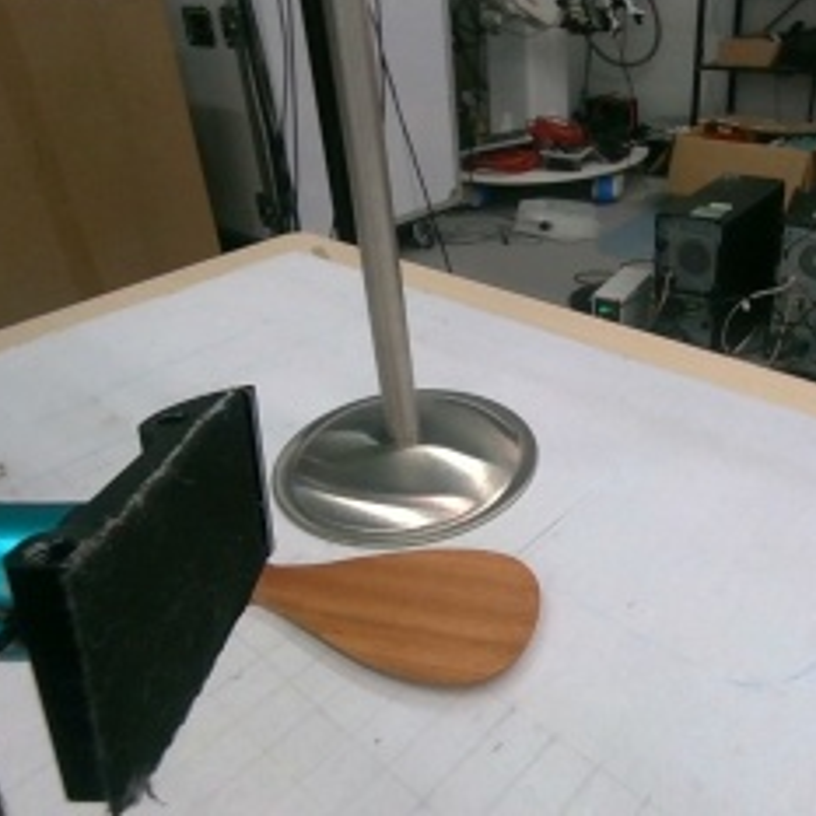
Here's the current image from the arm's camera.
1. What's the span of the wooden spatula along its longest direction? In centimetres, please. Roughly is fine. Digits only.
11
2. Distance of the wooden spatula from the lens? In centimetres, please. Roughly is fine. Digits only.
32
